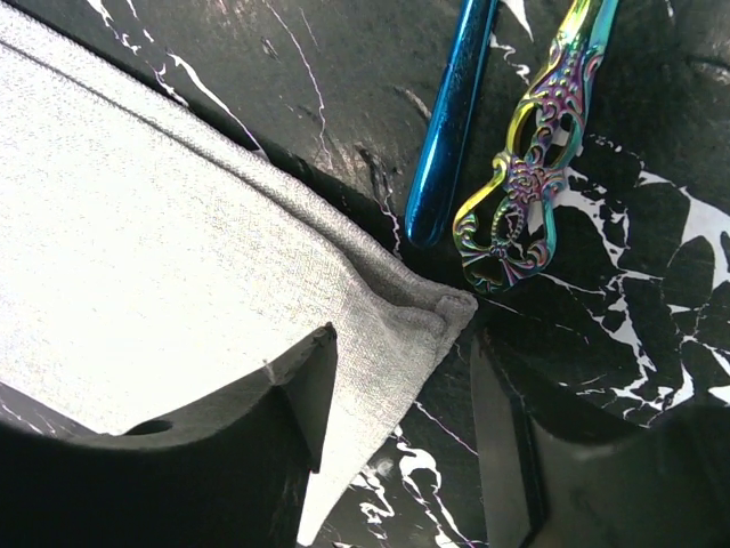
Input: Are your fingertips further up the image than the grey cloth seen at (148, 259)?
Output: no
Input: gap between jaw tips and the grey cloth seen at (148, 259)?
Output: 10.6 cm
